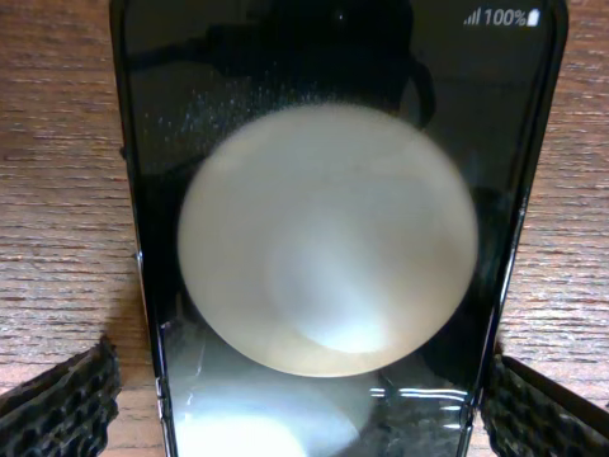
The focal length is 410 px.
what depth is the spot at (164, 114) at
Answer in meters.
about 0.073m
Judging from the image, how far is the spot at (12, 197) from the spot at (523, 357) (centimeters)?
about 11.7cm
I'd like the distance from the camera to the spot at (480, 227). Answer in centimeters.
about 8.2cm
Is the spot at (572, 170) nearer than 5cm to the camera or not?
nope
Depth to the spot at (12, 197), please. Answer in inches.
about 3.3in
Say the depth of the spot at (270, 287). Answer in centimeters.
about 8.2cm
